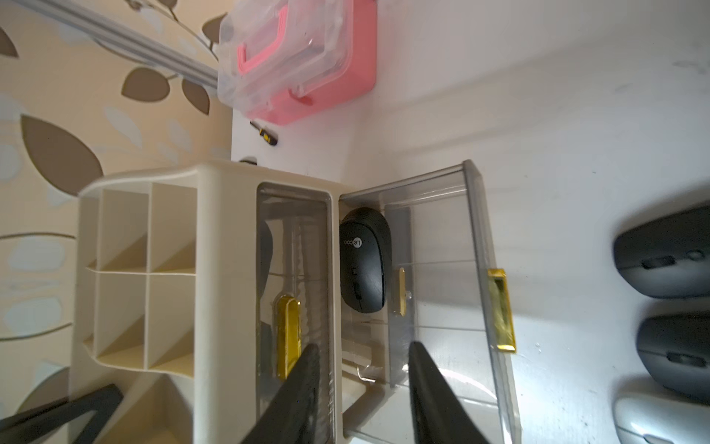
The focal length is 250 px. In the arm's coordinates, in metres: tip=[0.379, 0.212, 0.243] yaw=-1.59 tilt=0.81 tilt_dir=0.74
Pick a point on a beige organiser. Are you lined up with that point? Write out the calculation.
Beige organiser: at (205, 241)
Where the gripper would land, going straight down: (480, 284)
Error right in the picture ≈ -0.083 m
Error up in the picture ≈ 0.042 m
Picture right, in the arm's axes = (cos(yaw), sin(yaw)) = (cos(-1.59), sin(-1.59)) = (-0.019, -1.000)
Picture up, in the arm's axes = (-sin(yaw), cos(yaw)) = (1.000, -0.019)
Move = error right × picture right + error up × picture up = -0.083 × (-0.019, -1.000) + 0.042 × (1.000, -0.019) = (0.044, 0.082) m
New position = tip + move = (0.379, 0.212) + (0.044, 0.082) = (0.423, 0.294) m
Distance to move = √(0.044² + 0.082²) = 0.093 m
Lined up (within 0.02 m)? 0.093 ≥ 0.02, so no
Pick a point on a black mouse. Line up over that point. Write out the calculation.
Black mouse: at (366, 298)
Where the gripper would land, going straight down: (480, 284)
Error right in the picture ≈ -0.081 m
Error up in the picture ≈ -0.007 m
Picture right, in the arm's axes = (cos(yaw), sin(yaw)) = (cos(-1.59), sin(-1.59)) = (-0.019, -1.000)
Picture up, in the arm's axes = (-sin(yaw), cos(yaw)) = (1.000, -0.019)
Move = error right × picture right + error up × picture up = -0.081 × (-0.019, -1.000) + (-0.007) × (1.000, -0.019) = (-0.005, 0.081) m
New position = tip + move = (0.379, 0.212) + (-0.005, 0.081) = (0.374, 0.293) m
Distance to move = √((-0.005)² + 0.081²) = 0.081 m
Lined up before the move (within 0.02 m)? 0.081 ≥ 0.02, so no
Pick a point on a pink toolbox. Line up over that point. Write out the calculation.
Pink toolbox: at (297, 48)
Where the gripper would land, going straight down: (480, 284)
Error right in the picture ≈ -0.175 m
Error up in the picture ≈ 0.266 m
Picture right, in the arm's axes = (cos(yaw), sin(yaw)) = (cos(-1.59), sin(-1.59)) = (-0.019, -1.000)
Picture up, in the arm's axes = (-sin(yaw), cos(yaw)) = (1.000, -0.019)
Move = error right × picture right + error up × picture up = -0.175 × (-0.019, -1.000) + 0.266 × (1.000, -0.019) = (0.269, 0.170) m
New position = tip + move = (0.379, 0.212) + (0.269, 0.170) = (0.648, 0.382) m
Distance to move = √(0.269² + 0.170²) = 0.318 m
Lined up before the move (within 0.02 m)? 0.318 ≥ 0.02, so no
